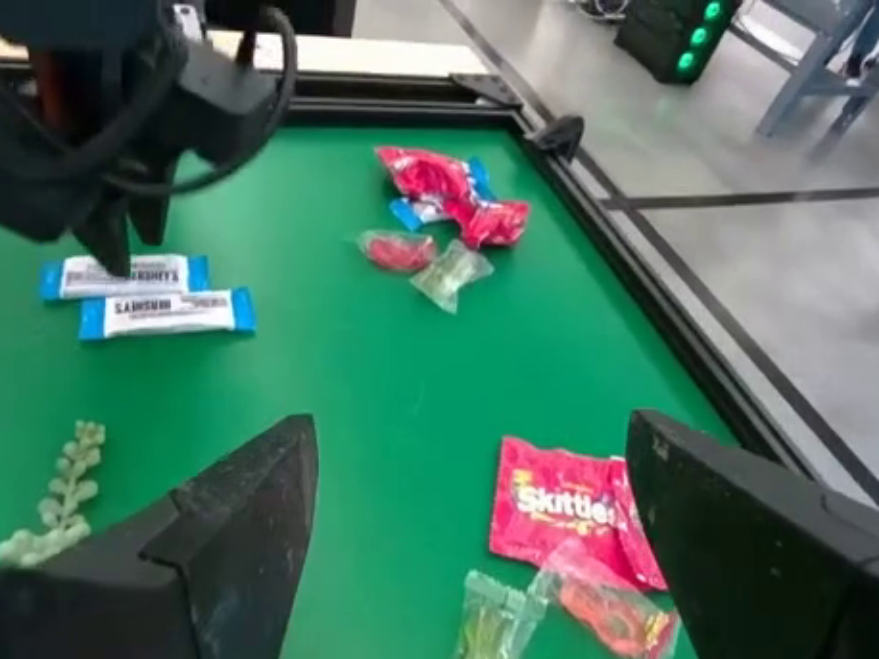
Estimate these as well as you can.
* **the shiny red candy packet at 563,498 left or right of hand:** right
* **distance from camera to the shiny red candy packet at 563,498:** 33.9 centimetres
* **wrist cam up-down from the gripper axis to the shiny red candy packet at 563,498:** down by 14.4 centimetres
